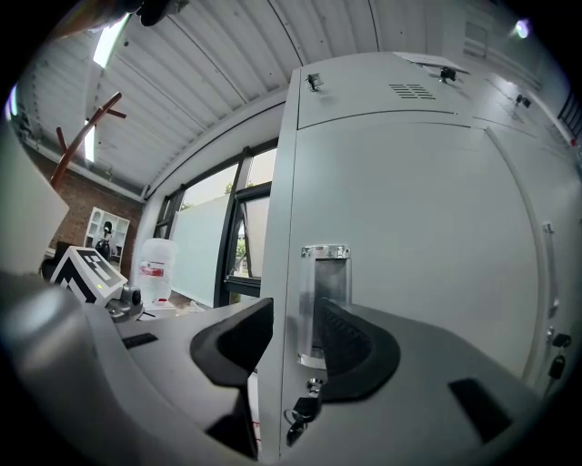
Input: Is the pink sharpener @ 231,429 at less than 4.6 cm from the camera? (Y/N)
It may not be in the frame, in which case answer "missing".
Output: missing
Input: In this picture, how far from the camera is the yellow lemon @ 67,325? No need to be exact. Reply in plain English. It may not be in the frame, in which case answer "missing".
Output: missing
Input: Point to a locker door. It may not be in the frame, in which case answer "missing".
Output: 409,228
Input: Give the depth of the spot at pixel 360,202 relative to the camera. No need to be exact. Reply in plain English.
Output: Close to 11 cm.
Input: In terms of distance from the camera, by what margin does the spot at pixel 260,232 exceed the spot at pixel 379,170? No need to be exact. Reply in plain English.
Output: The gap is 111 cm.
